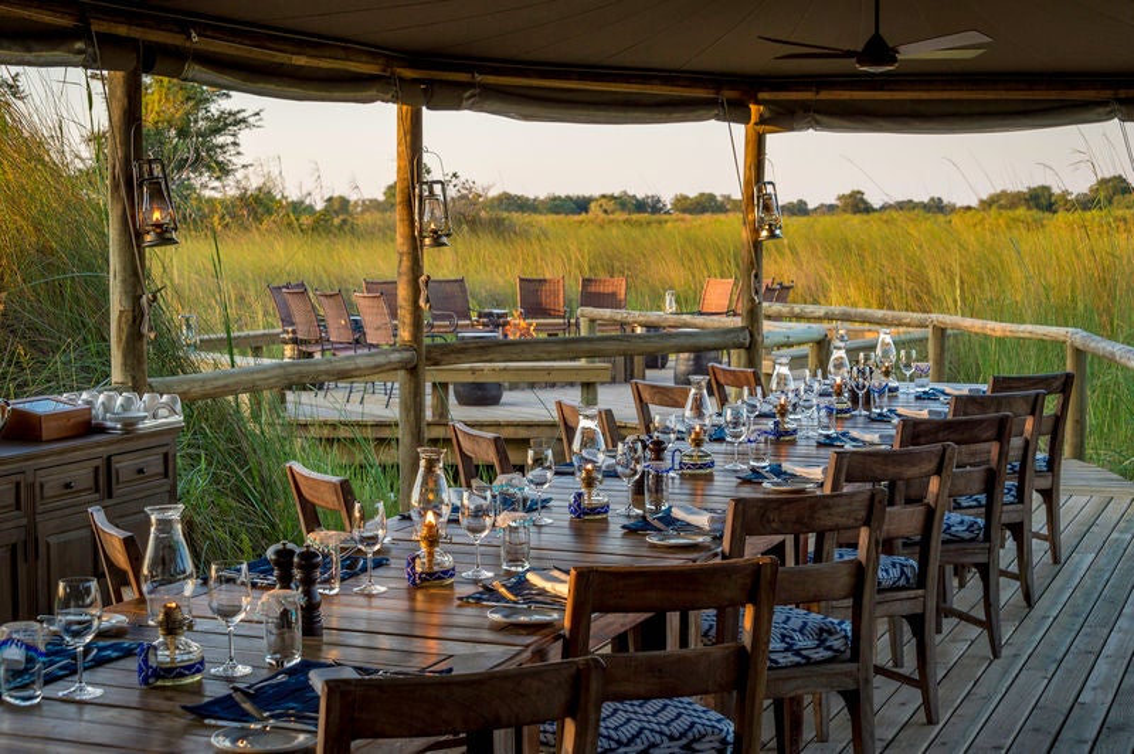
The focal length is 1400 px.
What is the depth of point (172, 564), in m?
2.87
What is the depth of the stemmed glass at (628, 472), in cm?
439.5
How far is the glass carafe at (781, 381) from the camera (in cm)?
643.4
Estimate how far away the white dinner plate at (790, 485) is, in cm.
469.9
